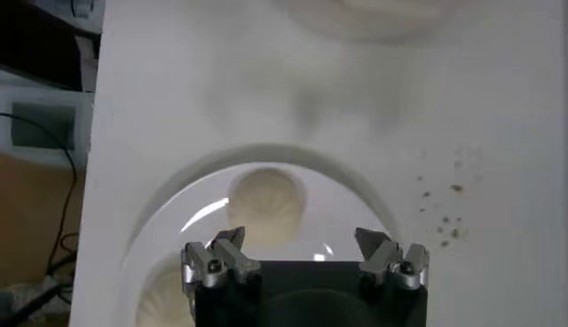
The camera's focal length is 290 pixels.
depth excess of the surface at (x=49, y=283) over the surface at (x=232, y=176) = 39cm
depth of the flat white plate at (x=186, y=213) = 32cm
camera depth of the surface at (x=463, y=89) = 38cm
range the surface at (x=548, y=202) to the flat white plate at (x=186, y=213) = 45cm
